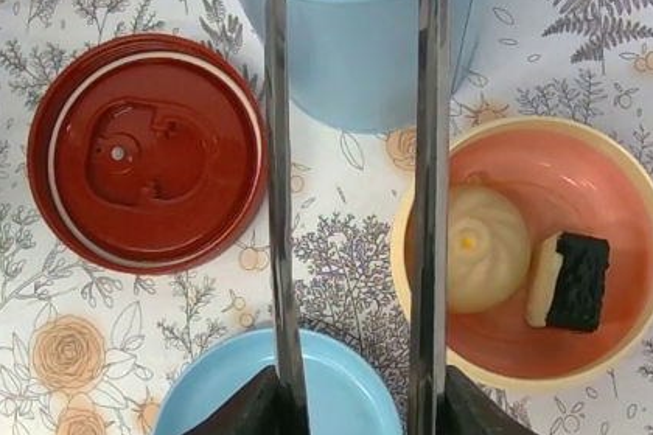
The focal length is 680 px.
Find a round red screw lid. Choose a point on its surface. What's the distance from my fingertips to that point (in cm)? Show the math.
Where the fingertips would meet: pixel (360, 379), depth ~ 14.9 cm
Round red screw lid: pixel (150, 129), depth ~ 33.6 cm
Ahead = object depth - fingertip depth = 33.6 - 14.9 = 18.7 cm
Right of the fingertips ~ -10.6 cm
Down from the fingertips ~ -10.2 cm
Total distance = sqrt(ahead**2 + right**2 + down**2) = sqrt(18.7**2 + (-10.6)**2 + (-10.2)**2) = 23.8 cm
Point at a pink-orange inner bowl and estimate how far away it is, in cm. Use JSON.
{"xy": [569, 191], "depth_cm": 31.6}
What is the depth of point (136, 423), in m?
0.34
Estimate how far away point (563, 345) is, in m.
0.30
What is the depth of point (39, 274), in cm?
34.2
